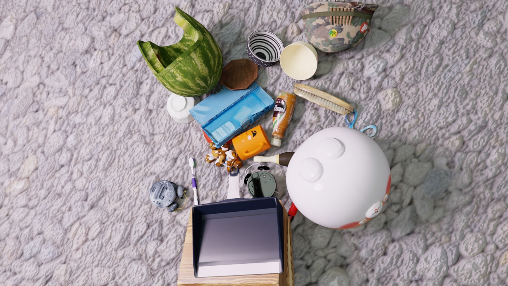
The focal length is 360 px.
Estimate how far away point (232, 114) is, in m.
1.14
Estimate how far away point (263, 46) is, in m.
1.12
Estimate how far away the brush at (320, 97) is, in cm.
110.1
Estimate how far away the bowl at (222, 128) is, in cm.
117.7
